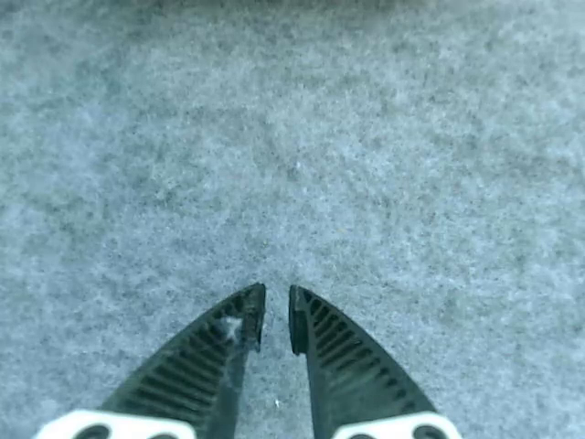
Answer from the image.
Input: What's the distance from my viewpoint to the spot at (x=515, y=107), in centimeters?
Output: 15.0 centimeters
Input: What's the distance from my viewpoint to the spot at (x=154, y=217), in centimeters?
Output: 14.4 centimeters
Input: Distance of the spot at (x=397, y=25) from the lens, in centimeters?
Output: 15.6 centimeters
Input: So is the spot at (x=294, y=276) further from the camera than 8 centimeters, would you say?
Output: Yes
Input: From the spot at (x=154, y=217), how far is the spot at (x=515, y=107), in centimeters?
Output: 13.5 centimeters
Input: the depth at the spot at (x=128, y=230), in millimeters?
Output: 143 millimeters
